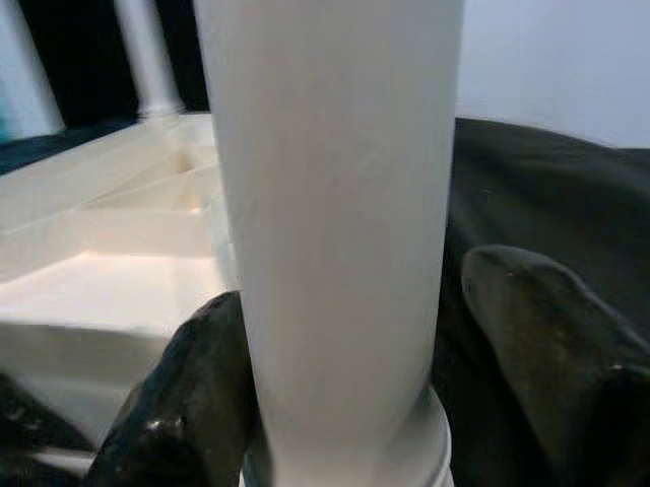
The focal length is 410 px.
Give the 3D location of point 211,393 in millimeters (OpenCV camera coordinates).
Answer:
(-18, 24, 63)

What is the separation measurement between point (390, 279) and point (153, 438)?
1.57 inches

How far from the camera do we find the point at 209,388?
0.206 ft

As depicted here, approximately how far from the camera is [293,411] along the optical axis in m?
0.071

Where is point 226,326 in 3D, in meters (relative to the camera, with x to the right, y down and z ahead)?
(-0.018, 0.016, 0.073)

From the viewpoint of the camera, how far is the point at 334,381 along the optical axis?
67mm

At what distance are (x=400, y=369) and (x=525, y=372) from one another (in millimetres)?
20

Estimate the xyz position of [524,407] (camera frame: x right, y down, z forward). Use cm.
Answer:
(3.3, 2.8, 6.8)

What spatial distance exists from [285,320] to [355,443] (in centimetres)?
2.8

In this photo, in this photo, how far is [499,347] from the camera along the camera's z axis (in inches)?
2.87

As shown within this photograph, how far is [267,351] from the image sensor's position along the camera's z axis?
6.9cm

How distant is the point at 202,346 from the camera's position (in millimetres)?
68

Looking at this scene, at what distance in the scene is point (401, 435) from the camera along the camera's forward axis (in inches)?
2.94

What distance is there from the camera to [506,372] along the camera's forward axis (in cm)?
7.1

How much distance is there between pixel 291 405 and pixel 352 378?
0.039 ft

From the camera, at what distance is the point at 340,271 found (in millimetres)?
60

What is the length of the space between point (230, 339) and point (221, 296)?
11mm

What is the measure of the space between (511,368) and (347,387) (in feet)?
0.091
